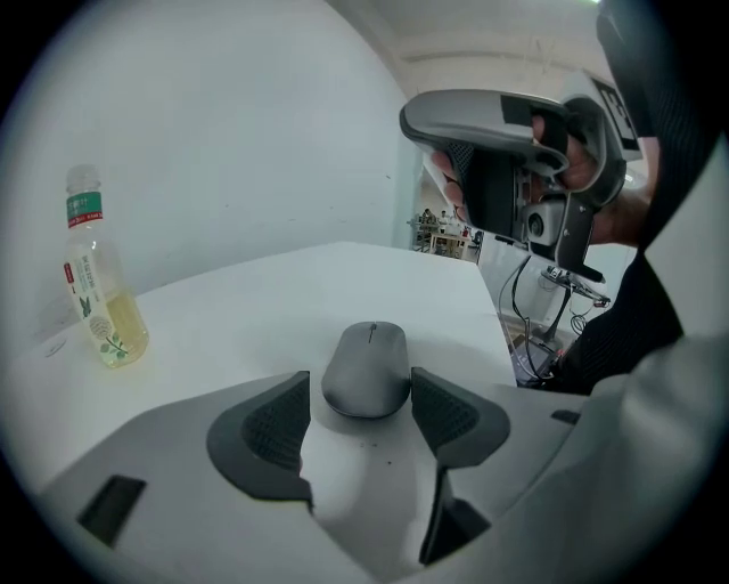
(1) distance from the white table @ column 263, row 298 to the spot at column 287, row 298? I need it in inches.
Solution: 1.7in
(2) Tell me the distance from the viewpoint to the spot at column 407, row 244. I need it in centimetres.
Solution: 204.8cm
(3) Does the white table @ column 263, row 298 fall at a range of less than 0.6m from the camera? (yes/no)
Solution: Yes
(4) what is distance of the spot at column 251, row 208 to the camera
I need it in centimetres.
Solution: 53.4cm
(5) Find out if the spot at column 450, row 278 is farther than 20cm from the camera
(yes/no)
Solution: Yes
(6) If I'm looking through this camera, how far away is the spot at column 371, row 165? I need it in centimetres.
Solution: 111.4cm
